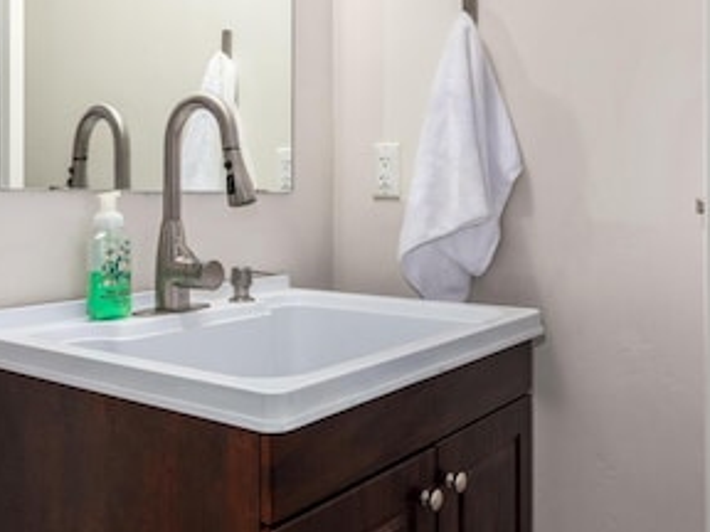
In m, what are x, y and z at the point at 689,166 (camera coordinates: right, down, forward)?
(0.56, -0.17, 1.21)

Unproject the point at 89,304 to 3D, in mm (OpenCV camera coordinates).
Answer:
(-394, 53, 1129)

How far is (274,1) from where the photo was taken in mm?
1501

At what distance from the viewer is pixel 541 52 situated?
1.34m

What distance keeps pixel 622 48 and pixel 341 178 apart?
0.67m

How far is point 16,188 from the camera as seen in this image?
1.07m

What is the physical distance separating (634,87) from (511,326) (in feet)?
1.56

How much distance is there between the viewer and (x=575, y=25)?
1293 mm

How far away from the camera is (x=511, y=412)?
4.00 ft

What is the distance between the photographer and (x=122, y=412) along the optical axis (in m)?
0.87

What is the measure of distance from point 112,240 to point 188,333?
7.2 inches

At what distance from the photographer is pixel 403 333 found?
1.30 metres

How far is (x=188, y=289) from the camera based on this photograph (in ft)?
3.98

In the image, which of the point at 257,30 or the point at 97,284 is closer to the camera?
the point at 97,284

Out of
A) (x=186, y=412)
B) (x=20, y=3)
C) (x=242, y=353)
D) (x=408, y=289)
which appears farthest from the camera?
(x=408, y=289)

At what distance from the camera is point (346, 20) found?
1619 mm

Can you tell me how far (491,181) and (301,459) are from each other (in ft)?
2.52

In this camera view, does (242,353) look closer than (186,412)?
No

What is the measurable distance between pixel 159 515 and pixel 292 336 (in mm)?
561

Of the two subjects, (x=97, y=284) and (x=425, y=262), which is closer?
(x=97, y=284)

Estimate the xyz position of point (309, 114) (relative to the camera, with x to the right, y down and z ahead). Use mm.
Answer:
(-98, -336, 1595)

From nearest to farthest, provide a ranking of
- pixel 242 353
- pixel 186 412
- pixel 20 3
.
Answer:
pixel 186 412, pixel 20 3, pixel 242 353

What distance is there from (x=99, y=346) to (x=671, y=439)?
0.94 meters
